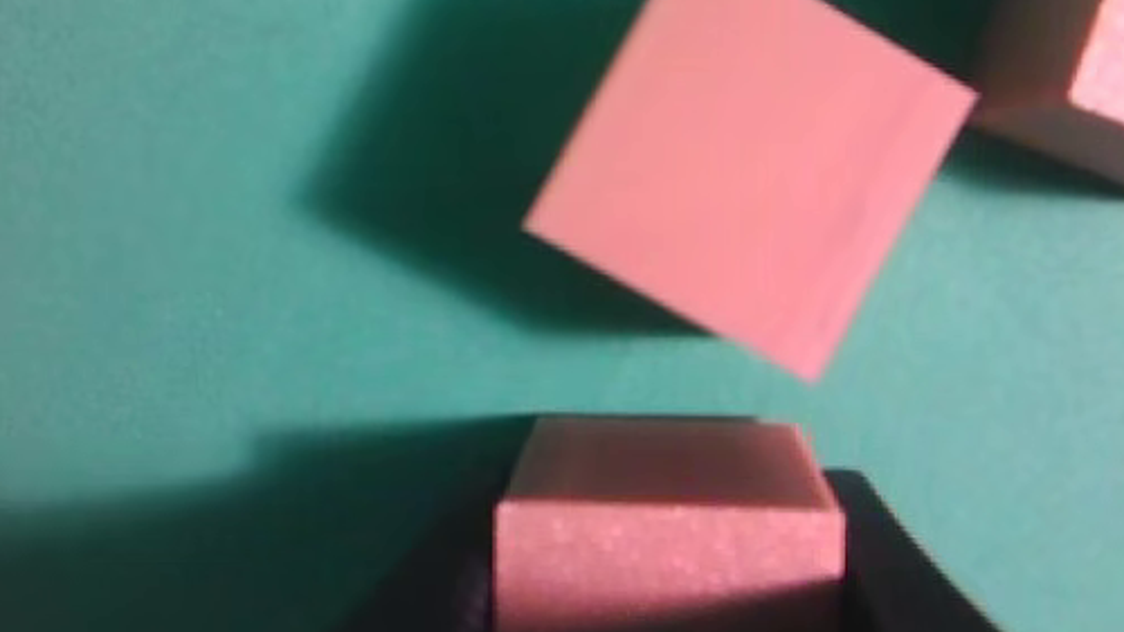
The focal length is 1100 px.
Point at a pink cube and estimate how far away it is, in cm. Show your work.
Position in the image: (749, 158)
Edge pixels: (668, 304), (832, 12)
Span in pixels = √((832 − 668)² + (304 − 12)²) = 335 px
Physical span ≈ 3.0 cm
Depth = focal length × physical span / span in pixels = 1100 × 3.0 / 335 = 9.9 cm
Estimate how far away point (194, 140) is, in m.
0.123
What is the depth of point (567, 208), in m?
0.098
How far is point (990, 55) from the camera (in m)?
0.126
